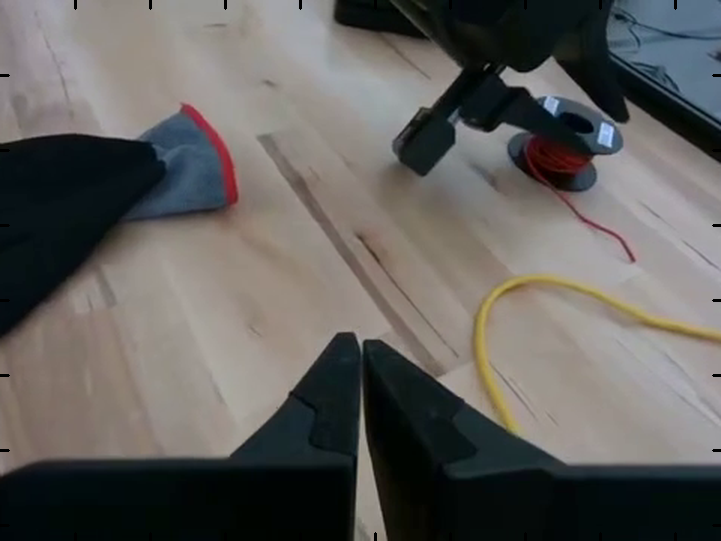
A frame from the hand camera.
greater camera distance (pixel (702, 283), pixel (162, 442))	pixel (702, 283)
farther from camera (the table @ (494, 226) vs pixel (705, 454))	table @ (494, 226)
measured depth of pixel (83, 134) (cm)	25.9
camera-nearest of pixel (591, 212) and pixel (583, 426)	pixel (583, 426)
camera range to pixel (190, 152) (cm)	26.4
